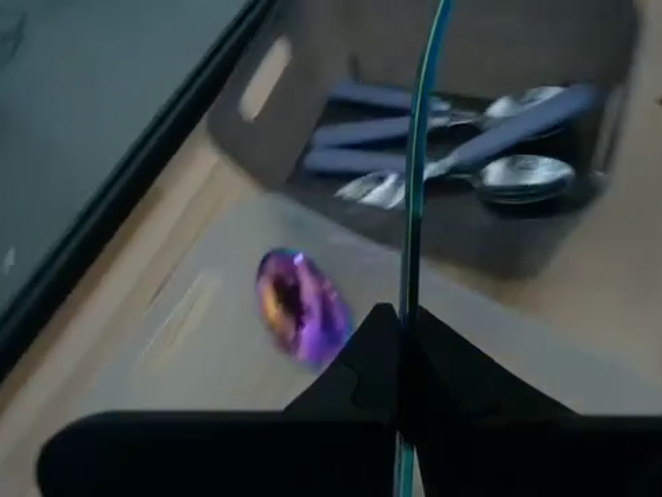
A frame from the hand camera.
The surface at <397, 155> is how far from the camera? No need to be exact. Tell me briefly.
Seen from the camera, the surface at <397, 155> lies at a depth of 11 in.
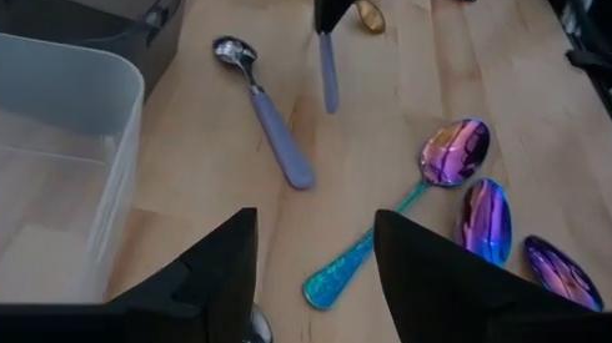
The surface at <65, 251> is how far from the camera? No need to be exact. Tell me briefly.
Seen from the camera, the surface at <65, 251> lies at a depth of 8 in.
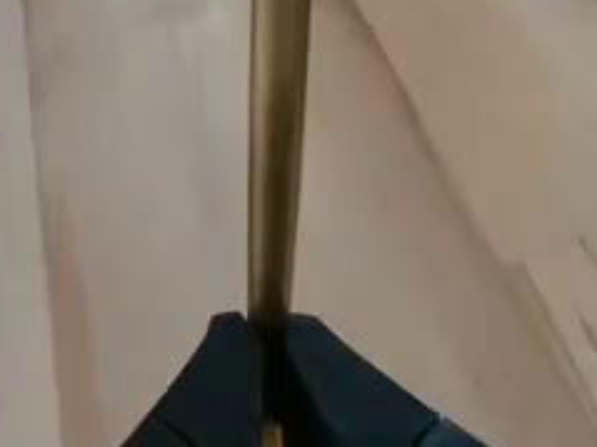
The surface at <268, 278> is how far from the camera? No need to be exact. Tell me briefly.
Seen from the camera, the surface at <268, 278> lies at a depth of 4 in.
